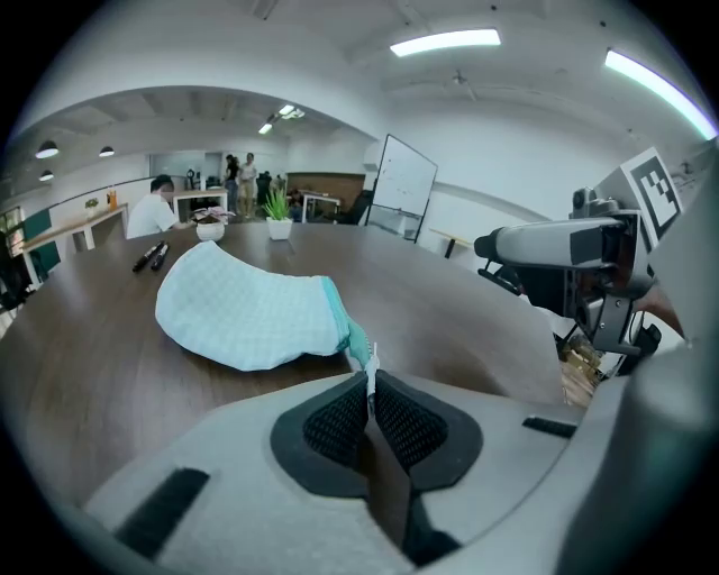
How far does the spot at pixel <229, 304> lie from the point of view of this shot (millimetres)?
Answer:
Depth: 131 millimetres.
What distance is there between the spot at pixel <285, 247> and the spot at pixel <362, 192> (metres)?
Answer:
Estimated: 3.326 metres.
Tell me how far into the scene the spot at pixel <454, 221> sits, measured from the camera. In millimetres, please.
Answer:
That's 2435 millimetres.
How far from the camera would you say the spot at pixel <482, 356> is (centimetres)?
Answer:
Its depth is about 18.5 centimetres.
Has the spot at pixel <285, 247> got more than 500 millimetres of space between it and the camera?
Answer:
no
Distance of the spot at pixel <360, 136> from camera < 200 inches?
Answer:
yes
